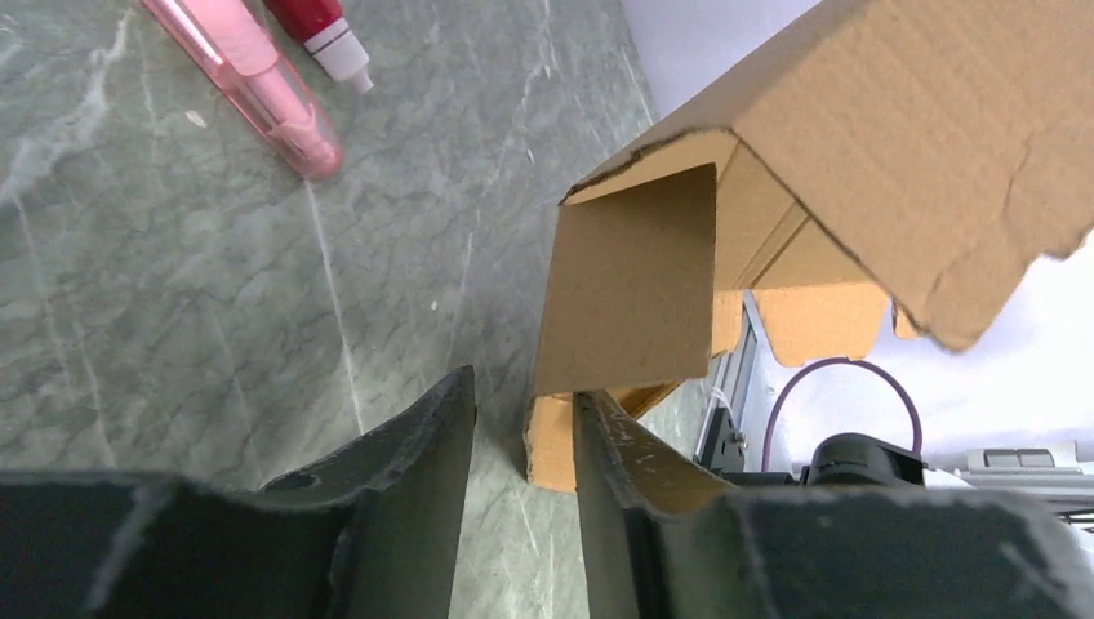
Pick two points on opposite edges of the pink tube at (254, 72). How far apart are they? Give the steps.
Physical size: about 2.2 cm
Endpoints: (227, 97), (278, 52)
Apparent size = sqrt((278 - 227)^2 + (97 - 52)^2) = 68 px
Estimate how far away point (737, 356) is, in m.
0.61
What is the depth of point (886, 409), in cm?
67.7
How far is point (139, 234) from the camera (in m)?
0.15
